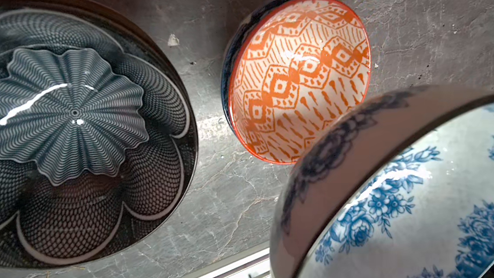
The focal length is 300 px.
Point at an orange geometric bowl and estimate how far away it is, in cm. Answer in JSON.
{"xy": [298, 75], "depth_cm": 26.2}
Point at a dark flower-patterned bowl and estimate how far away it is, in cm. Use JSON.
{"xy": [31, 129], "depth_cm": 15.3}
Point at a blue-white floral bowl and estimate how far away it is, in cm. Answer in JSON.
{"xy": [409, 198], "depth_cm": 15.4}
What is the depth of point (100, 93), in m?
0.161
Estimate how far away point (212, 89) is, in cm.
25.8
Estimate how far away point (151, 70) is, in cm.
13.5
